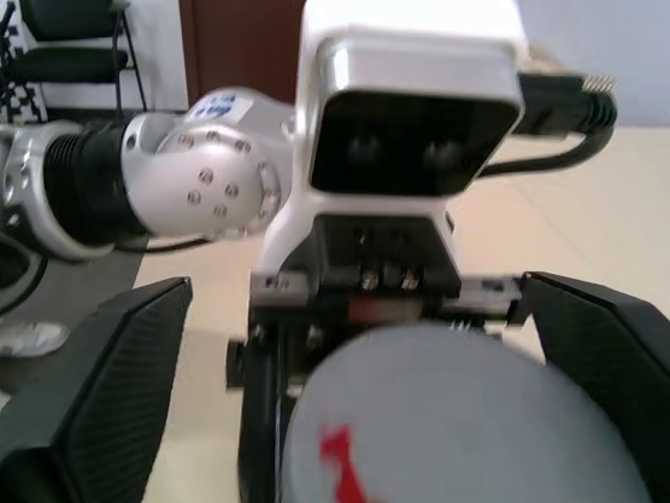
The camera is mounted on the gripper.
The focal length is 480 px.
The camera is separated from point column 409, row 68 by 94 mm.
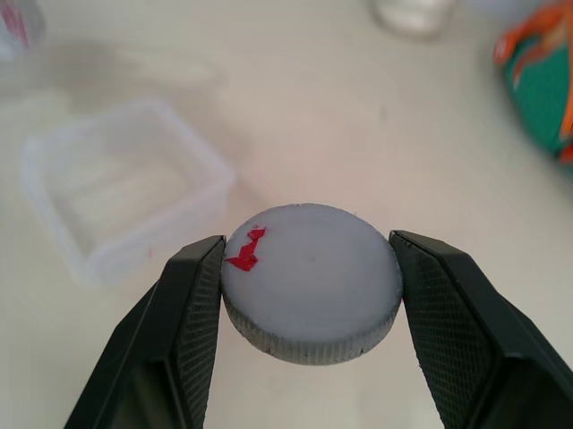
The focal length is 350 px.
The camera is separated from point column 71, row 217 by 233 mm.
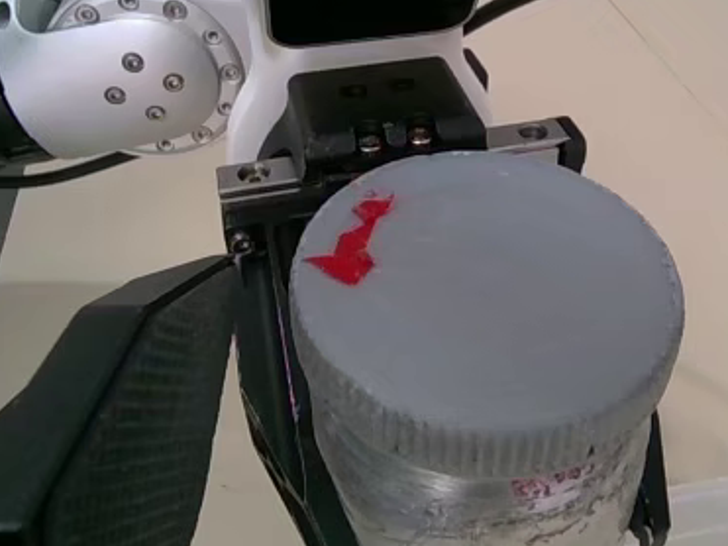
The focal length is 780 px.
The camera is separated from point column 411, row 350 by 87 mm.
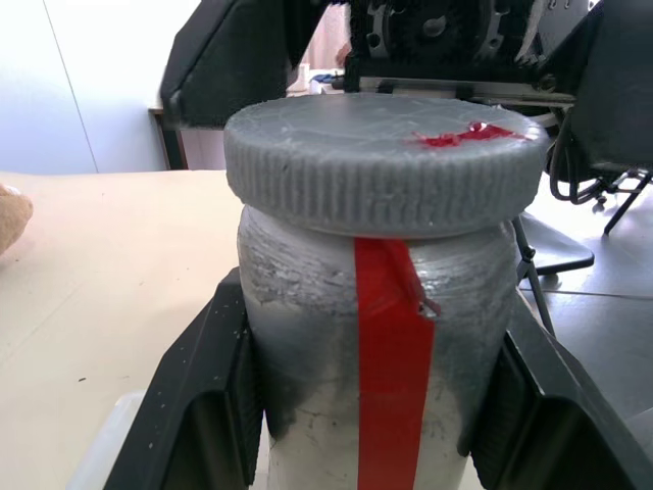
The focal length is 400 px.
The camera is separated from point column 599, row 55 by 81 mm.
